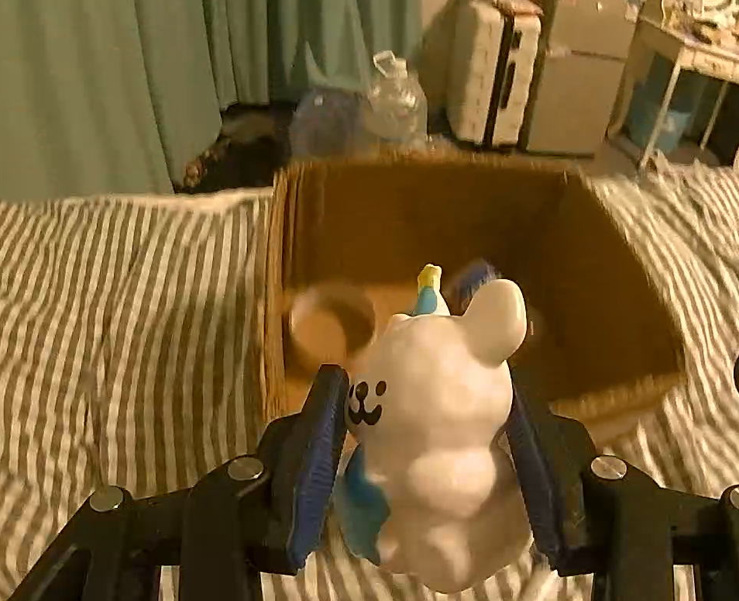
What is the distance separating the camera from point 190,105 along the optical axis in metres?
1.652

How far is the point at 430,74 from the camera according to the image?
81.11 inches

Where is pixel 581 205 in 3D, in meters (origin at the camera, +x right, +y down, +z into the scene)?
(0.184, -0.082, 0.381)

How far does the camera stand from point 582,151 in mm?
2001

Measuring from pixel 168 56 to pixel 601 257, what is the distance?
160.0cm

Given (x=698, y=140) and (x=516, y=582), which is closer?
(x=516, y=582)

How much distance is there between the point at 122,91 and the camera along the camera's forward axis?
1.121 meters

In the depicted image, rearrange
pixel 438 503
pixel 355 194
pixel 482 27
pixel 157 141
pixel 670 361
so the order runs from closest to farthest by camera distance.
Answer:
pixel 438 503 → pixel 670 361 → pixel 355 194 → pixel 157 141 → pixel 482 27

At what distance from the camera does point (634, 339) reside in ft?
1.063

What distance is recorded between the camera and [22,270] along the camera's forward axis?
0.454 metres

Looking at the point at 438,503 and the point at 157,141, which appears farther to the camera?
the point at 157,141

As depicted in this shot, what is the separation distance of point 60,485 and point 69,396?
0.295 feet

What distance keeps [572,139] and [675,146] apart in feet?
2.290

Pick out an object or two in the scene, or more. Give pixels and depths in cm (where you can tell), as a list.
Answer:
- open brown cardboard box (612, 270): 34.7 cm
- clear plastic water jug (396, 99)
- white hard-shell suitcase (492, 68): 165.3 cm
- grey-and-white striped bedspread (54, 347): 40.7 cm

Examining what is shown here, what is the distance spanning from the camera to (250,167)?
1.737m

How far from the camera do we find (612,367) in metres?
0.352

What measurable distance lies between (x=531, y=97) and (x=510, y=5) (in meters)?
0.429

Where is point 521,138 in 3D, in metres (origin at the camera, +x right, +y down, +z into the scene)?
(0.674, -0.721, 1.967)
